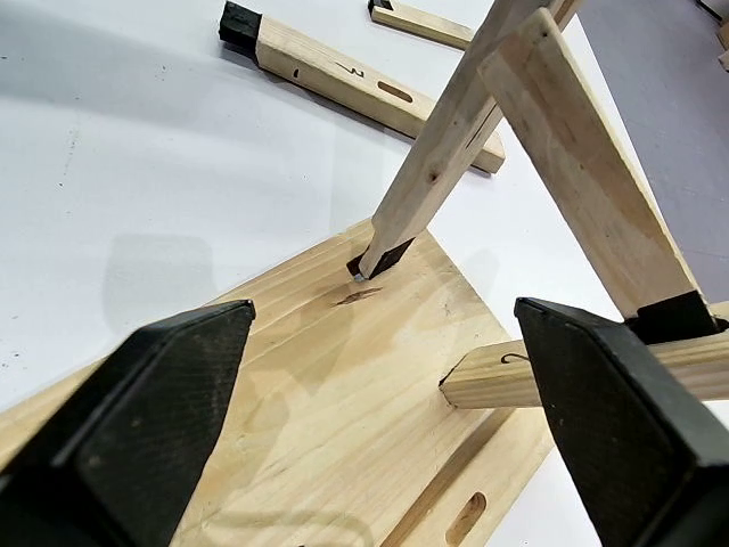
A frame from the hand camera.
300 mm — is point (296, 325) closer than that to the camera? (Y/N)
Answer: Y
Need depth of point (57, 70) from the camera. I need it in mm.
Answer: ~201 mm
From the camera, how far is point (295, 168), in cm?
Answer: ~24.2 cm
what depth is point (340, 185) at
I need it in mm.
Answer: ~251 mm
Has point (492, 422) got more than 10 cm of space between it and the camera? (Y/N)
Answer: Y
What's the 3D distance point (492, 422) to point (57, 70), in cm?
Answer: ~33.2 cm
